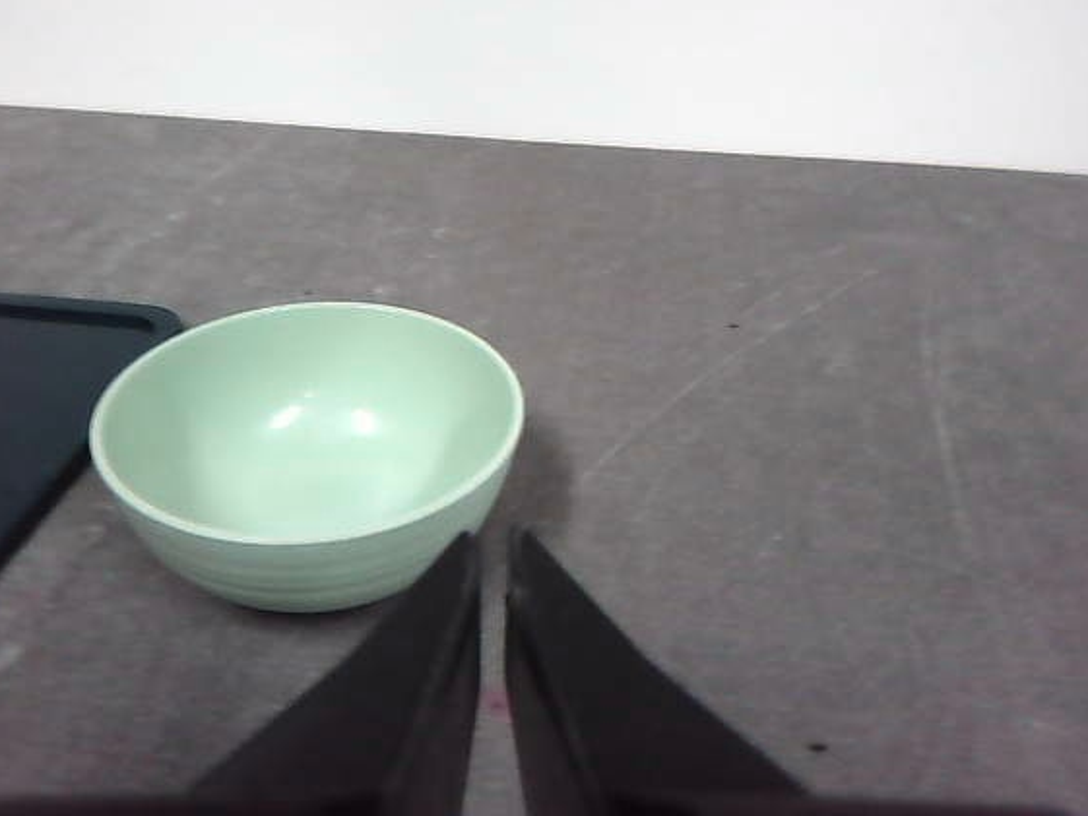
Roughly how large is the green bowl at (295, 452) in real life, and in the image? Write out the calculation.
Real span ≈ 12.2 cm
Edge pixels: (94, 456), (511, 456)
Span in the image = 511 - 94 = 417 px
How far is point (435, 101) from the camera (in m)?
0.71
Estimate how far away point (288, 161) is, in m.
0.65
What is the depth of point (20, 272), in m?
0.48
